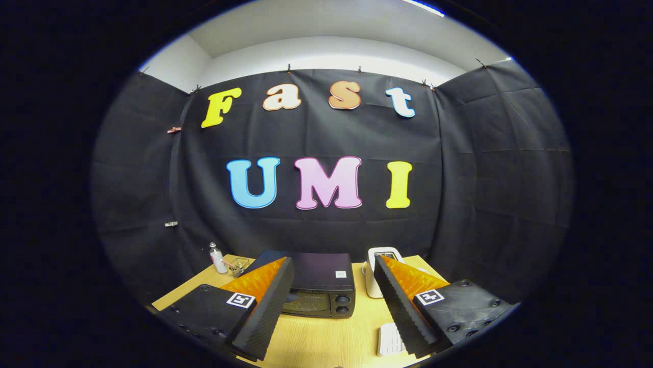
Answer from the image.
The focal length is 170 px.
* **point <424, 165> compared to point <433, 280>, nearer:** Point <433, 280>
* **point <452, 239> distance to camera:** 0.894 m
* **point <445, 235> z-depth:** 0.945 m
